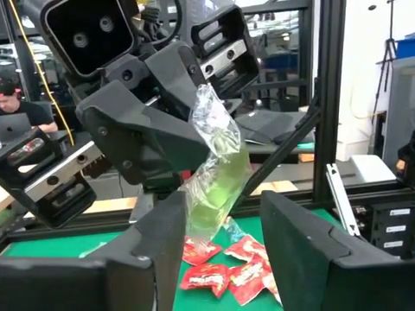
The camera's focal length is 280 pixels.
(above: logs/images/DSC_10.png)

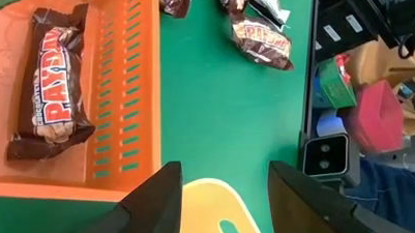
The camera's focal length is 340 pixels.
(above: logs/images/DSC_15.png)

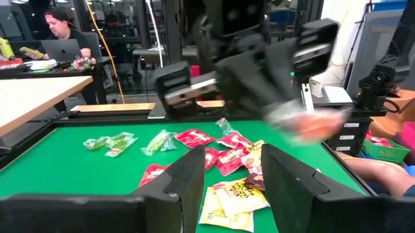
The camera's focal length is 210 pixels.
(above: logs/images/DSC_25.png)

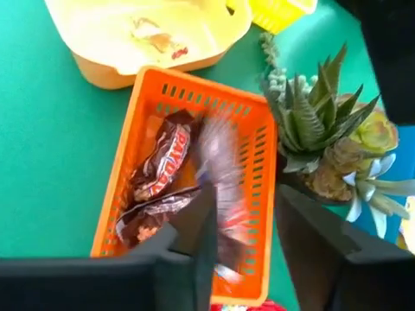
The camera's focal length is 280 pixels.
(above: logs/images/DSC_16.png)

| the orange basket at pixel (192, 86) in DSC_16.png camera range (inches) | 8.4 |
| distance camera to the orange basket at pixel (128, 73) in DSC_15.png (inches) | 7.6 |
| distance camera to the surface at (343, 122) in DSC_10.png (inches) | 120.7 |
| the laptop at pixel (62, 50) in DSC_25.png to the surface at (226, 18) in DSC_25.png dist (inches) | 92.7 |
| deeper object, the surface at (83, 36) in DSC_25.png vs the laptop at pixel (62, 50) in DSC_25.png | surface at (83, 36) in DSC_25.png |
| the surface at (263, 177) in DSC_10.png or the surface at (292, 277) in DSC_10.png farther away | surface at (263, 177) in DSC_10.png |
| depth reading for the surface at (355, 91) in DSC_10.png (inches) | 116.4 |
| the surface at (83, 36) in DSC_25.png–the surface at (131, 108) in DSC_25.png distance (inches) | 83.3 |
